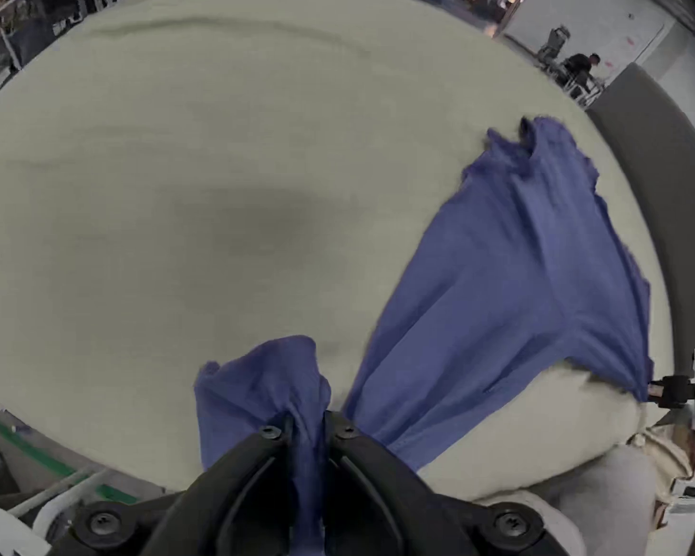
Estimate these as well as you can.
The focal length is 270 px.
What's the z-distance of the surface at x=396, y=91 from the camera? about 29.9 cm
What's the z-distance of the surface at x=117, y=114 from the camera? about 18.4 cm
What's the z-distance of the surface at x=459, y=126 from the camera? about 31.1 cm
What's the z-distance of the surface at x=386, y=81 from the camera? about 30.4 cm
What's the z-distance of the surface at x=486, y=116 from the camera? about 35.6 cm
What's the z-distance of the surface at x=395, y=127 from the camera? about 26.7 cm
